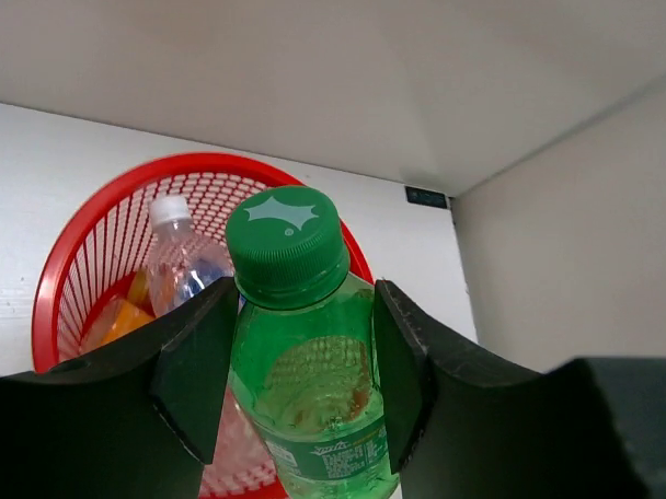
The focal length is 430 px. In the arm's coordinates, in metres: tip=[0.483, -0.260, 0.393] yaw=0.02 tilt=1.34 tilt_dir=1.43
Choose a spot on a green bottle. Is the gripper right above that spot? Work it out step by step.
Green bottle: at (307, 368)
Going straight down, the gripper lands at: (304, 288)
Error right in the image ≈ -0.005 m
Error up in the image ≈ -0.028 m
Image right, in the arm's axes = (cos(yaw), sin(yaw)) = (cos(0.02), sin(0.02)) = (1.000, 0.020)
Image up, in the arm's axes = (-sin(yaw), cos(yaw)) = (-0.020, 1.000)
Move = error right × image right + error up × image up = -0.005 × (1.000, 0.020) + (-0.028) × (-0.020, 1.000) = (-0.004, -0.028) m
Target = tip + move = (0.483, -0.260) + (-0.004, -0.028) = (0.479, -0.288) m
Distance to move = √((-0.004)² + (-0.028)²) = 0.028 m
Lined up (within 0.02 m)? 0.028 ≥ 0.02, so no
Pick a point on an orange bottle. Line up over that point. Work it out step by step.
Orange bottle: at (118, 322)
Going straight down, the gripper lands at: (304, 288)
Error right in the image ≈ -0.010 m
Error up in the image ≈ 0.044 m, after correcting for the viewing angle (in raw pixels, the point is below the landing spot)
Image right, in the arm's axes = (cos(yaw), sin(yaw)) = (cos(0.02), sin(0.02)) = (1.000, 0.020)
Image up, in the arm's axes = (-sin(yaw), cos(yaw)) = (-0.020, 1.000)
Move = error right × image right + error up × image up = -0.010 × (1.000, 0.020) + 0.044 × (-0.020, 1.000) = (-0.011, 0.044) m
Target = tip + move = (0.483, -0.260) + (-0.011, 0.044) = (0.472, -0.216) m
Distance to move = √((-0.011)² + 0.044²) = 0.045 m
Already lined up (within 0.02 m)? 0.045 ≥ 0.02, so no
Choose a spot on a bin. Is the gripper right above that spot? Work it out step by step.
Bin: at (88, 247)
Going straight down, the gripper lands at: (304, 288)
Error right in the image ≈ -0.058 m
Error up in the image ≈ 0.068 m
Image right, in the arm's axes = (cos(yaw), sin(yaw)) = (cos(0.02), sin(0.02)) = (1.000, 0.020)
Image up, in the arm's axes = (-sin(yaw), cos(yaw)) = (-0.020, 1.000)
Move = error right × image right + error up × image up = -0.058 × (1.000, 0.020) + 0.068 × (-0.020, 1.000) = (-0.059, 0.067) m
Target = tip + move = (0.483, -0.260) + (-0.059, 0.067) = (0.424, -0.193) m
Distance to move = √((-0.059)² + 0.067²) = 0.089 m
Lined up (within 0.02 m)? 0.089 ≥ 0.02, so no
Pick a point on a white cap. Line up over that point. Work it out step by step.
White cap: at (170, 210)
Going straight down, the gripper lands at: (304, 288)
Error right in the image ≈ -0.006 m
Error up in the image ≈ 0.114 m
Image right, in the arm's axes = (cos(yaw), sin(yaw)) = (cos(0.02), sin(0.02)) = (1.000, 0.020)
Image up, in the arm's axes = (-sin(yaw), cos(yaw)) = (-0.020, 1.000)
Move = error right × image right + error up × image up = -0.006 × (1.000, 0.020) + 0.114 × (-0.020, 1.000) = (-0.008, 0.114) m
Target = tip + move = (0.483, -0.260) + (-0.008, 0.114) = (0.475, -0.146) m
Distance to move = √((-0.008)² + 0.114²) = 0.114 m
Already lined up (within 0.02 m)? 0.114 ≥ 0.02, so no
